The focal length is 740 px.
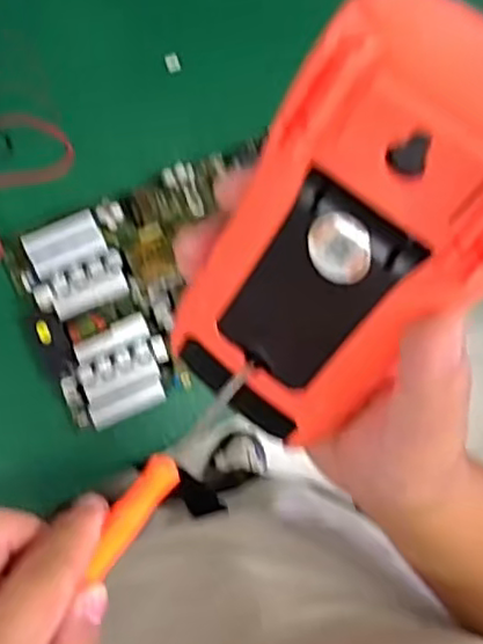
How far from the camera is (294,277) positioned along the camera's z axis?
0.823 feet

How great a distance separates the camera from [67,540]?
25.2 centimetres

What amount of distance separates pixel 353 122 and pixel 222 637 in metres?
0.25

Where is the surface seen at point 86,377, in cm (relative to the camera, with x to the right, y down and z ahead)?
(-14.5, 5.0, 66.8)

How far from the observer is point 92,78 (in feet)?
2.32

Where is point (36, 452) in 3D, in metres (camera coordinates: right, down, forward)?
(-0.196, 0.123, 0.685)

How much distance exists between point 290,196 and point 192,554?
247 millimetres

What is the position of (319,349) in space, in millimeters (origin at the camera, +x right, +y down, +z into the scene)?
(25, 9, 262)

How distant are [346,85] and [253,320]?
0.314ft

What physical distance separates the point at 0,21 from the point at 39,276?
261mm

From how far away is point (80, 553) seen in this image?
251 millimetres

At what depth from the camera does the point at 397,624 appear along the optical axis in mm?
353

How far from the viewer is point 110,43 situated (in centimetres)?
71.4

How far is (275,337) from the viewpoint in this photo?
26.9 centimetres

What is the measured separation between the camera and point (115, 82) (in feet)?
2.33

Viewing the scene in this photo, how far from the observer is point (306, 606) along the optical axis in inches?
14.53

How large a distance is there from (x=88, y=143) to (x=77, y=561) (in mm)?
539
